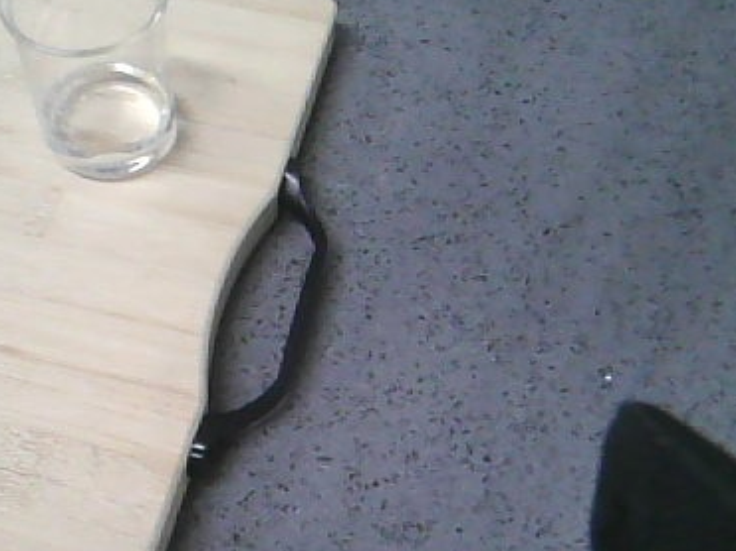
What's the camera depth reading for pixel (554, 512)?
(1) 11.7 centimeters (2) 28.3 centimeters (3) 18.2 centimeters (4) 44.0 centimeters
Answer:
(2)
depth from camera for pixel (471, 546)
(1) 12.7 centimeters (2) 5.8 centimeters (3) 27.5 centimeters (4) 2.7 centimeters
Answer:
(3)
From the camera, how far is pixel (429, 324)?
(1) 12.7 centimeters (2) 31.3 centimeters (3) 19.9 centimeters
Answer:
(2)
Find the depth of pixel (560, 230).
(1) 72.6 centimeters (2) 33.9 centimeters
Answer:
(2)
